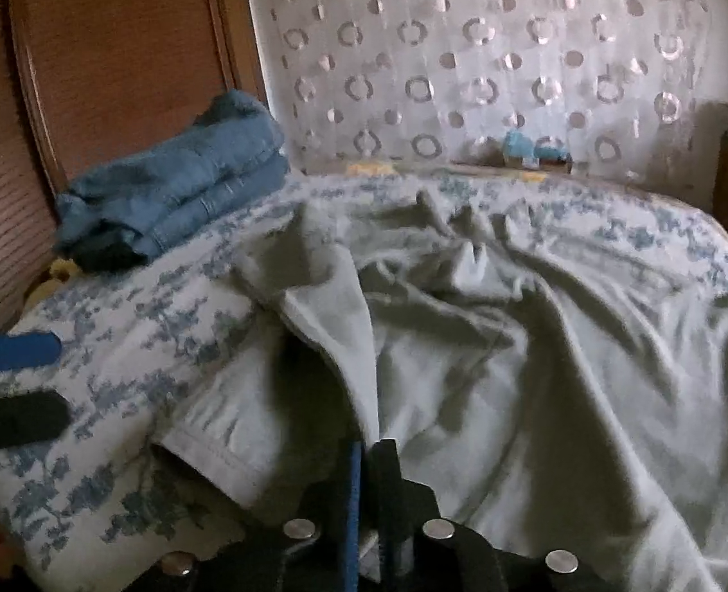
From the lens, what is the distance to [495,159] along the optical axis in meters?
2.084

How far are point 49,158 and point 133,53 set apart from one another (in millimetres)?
371

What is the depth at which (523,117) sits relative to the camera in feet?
6.280

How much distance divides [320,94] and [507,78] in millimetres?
1017

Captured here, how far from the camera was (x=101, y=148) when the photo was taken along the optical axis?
2.779ft

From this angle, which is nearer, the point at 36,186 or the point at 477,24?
the point at 36,186

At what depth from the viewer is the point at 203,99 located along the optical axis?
1129 mm

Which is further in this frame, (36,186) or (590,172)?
(590,172)

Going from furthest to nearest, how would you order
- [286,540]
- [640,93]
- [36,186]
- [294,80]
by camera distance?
[294,80]
[640,93]
[36,186]
[286,540]

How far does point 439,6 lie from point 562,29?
60.6 centimetres

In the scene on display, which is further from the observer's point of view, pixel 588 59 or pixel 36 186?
pixel 588 59

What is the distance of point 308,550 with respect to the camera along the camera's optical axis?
7.5 cm

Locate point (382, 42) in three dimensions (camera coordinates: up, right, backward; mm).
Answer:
(1343, 94, -1920)

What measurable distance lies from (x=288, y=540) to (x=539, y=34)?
224.0 cm

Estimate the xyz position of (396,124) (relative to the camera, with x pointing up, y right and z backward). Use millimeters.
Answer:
(948, 175, -2175)

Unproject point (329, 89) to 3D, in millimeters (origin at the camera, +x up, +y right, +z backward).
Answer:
(1173, -191, -2168)

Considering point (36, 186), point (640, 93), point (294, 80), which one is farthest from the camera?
point (294, 80)

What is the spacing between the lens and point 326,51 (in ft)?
6.672

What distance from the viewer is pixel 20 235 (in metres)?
0.692

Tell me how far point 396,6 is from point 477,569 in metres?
2.319

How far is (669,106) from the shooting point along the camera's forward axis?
4.967 feet

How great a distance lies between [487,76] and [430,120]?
0.397m

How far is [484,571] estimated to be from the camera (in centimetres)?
6.2
